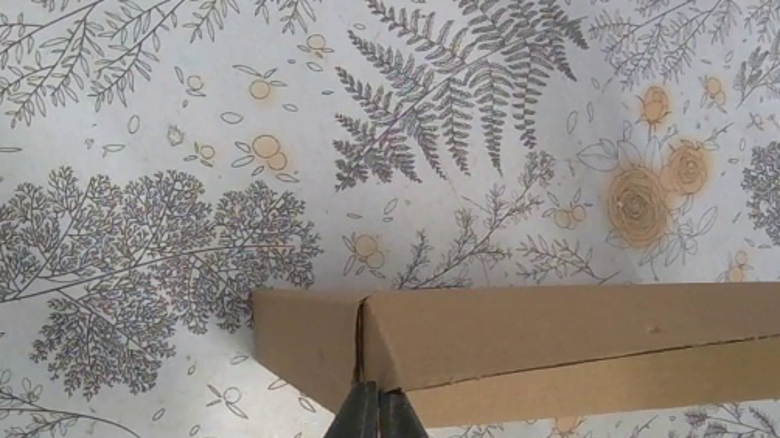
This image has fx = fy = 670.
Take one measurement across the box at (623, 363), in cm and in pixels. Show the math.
Physical size ≈ 3.7 cm
Edges: (622, 286), (624, 410)
Size in pixels = √((624 − 622)² + (410 − 286)²) = 124 px
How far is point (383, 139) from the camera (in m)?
0.30
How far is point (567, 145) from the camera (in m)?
0.34
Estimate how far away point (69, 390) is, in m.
0.25
